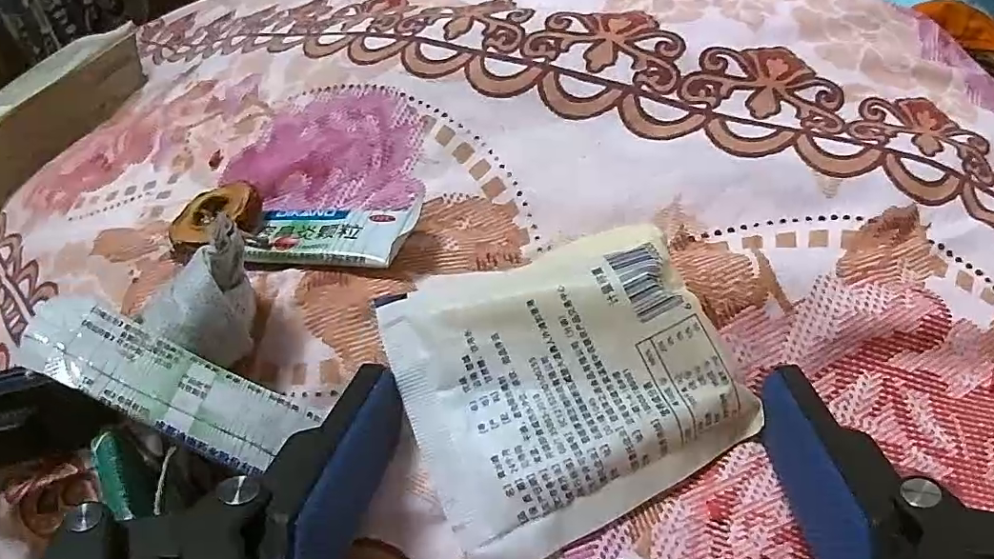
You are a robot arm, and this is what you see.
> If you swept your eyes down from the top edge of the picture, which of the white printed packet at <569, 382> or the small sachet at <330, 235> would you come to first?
the small sachet
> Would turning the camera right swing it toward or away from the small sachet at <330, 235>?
away from
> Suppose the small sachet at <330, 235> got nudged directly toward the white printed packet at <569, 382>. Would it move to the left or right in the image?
right
